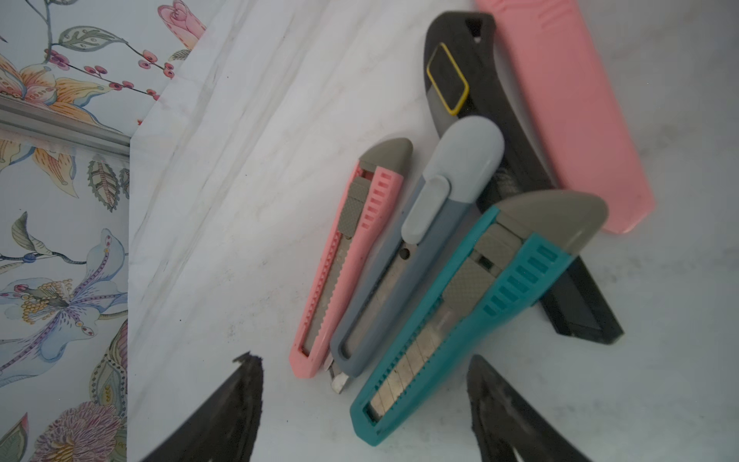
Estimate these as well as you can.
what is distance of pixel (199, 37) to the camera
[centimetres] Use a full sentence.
Along the camera's viewing axis, pixel (199, 37) is 38.1 cm out.

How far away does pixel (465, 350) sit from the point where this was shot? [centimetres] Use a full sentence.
The z-distance from the camera to pixel (465, 350) is 11.3 cm.

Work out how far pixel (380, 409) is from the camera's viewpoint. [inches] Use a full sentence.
Relative to the camera, pixel (380, 409) sits at a depth of 5.6 in.

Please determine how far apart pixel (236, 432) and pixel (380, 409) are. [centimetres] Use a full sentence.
A string stretched from pixel (236, 432) to pixel (380, 409) would measure 8.6 cm.

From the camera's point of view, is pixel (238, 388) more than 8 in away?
no

